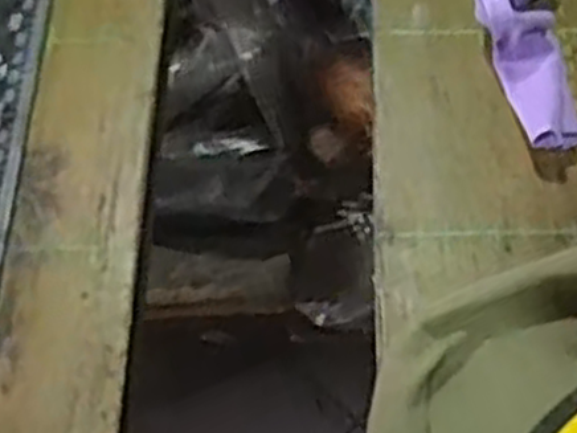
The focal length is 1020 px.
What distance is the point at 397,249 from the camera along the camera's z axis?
396mm

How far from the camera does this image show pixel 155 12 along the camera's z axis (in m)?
0.479

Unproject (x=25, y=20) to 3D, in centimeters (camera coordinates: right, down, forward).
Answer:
(-11.2, -8.5, 47.7)

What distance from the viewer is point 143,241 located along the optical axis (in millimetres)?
417

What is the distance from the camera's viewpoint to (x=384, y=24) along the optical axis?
0.457 metres

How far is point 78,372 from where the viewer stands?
38.7cm

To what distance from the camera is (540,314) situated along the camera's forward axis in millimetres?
366

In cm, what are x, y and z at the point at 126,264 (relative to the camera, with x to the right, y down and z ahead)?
(-6.1, 1.9, 41.1)

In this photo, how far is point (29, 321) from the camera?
1.313ft

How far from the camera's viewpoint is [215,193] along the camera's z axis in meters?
1.174

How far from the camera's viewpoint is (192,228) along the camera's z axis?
118.2 cm

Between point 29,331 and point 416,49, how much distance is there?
7.70 inches

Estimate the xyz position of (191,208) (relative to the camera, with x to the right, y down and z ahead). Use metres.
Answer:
(-0.104, -0.008, 1.177)

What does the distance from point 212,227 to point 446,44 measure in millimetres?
754
